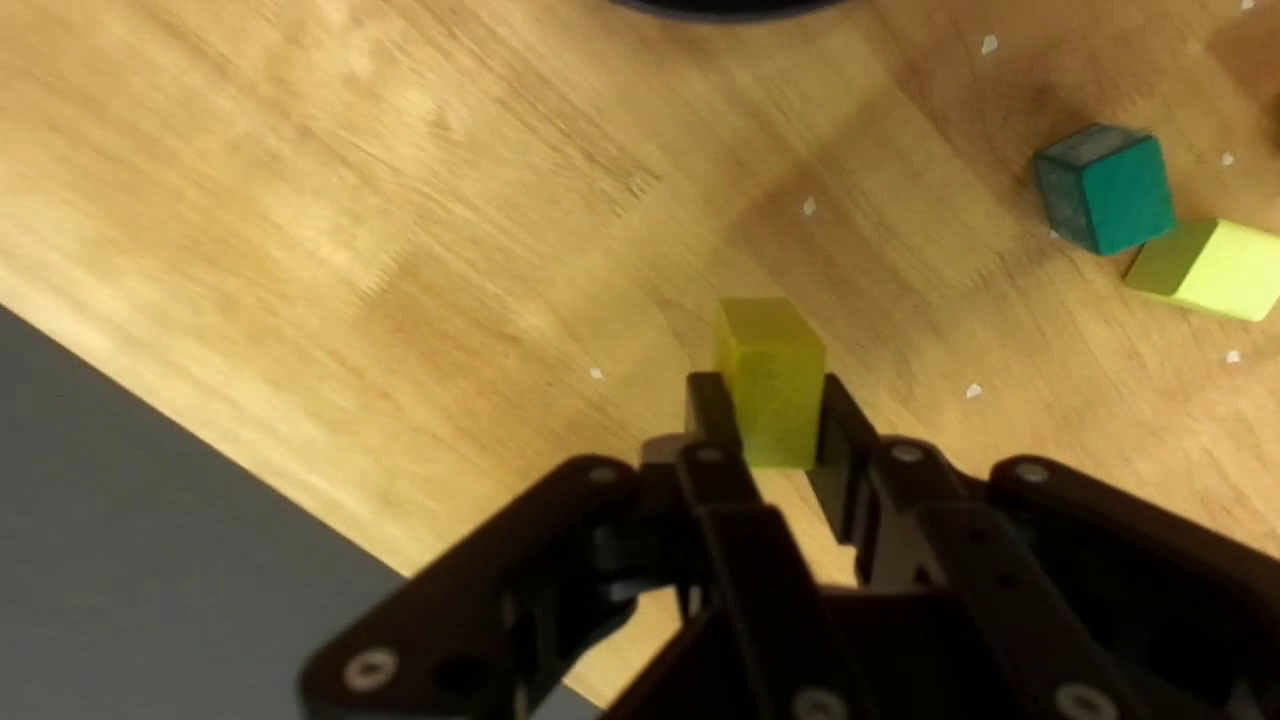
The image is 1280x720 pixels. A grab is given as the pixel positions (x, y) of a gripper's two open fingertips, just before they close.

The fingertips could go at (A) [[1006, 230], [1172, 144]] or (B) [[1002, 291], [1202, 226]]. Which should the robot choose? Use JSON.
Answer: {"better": "A", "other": "slips"}

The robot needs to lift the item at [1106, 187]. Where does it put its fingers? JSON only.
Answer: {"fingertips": [[980, 218], [1197, 140]]}

